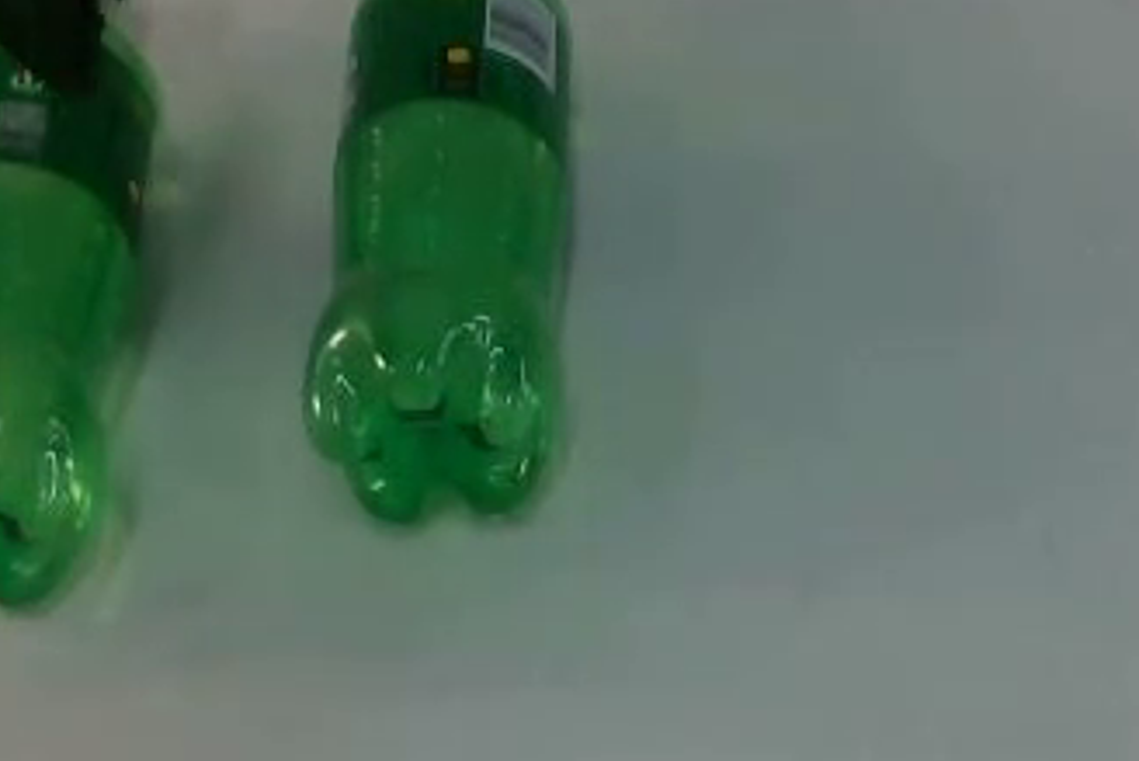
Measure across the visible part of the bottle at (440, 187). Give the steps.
Physical size ≈ 5.9 cm
Edges: (335, 183), (568, 192)
Apparent size = √((568 - 335)² + (192 - 183)²) = 233 px
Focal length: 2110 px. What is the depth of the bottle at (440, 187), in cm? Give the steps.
Distance = focal length × physical size / apparent size = 2110 × 5.9 / 233 = 53.4 cm
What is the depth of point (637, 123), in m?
0.622
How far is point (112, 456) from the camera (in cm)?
53.8
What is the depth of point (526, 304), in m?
0.513
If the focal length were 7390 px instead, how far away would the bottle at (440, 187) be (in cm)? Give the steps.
Distance = focal length × physical size / apparent size = 7390 × 5.9 / 233 = 187.1 cm
